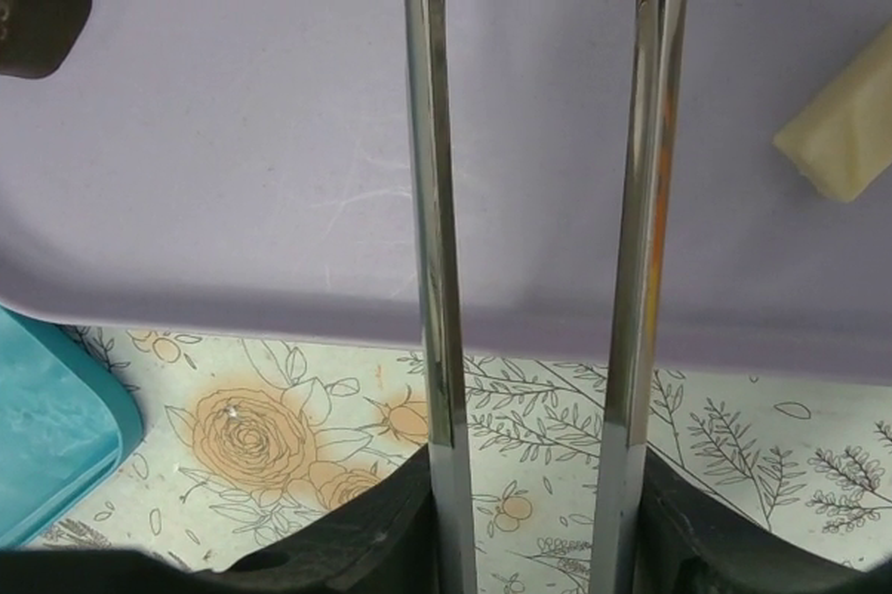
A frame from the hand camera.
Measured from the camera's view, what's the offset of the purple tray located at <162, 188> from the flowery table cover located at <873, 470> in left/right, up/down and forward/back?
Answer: left by 0.201 metres, then up by 0.079 metres, then back by 0.031 metres
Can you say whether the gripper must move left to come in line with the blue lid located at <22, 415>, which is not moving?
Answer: yes
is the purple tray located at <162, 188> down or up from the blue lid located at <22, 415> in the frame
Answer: up
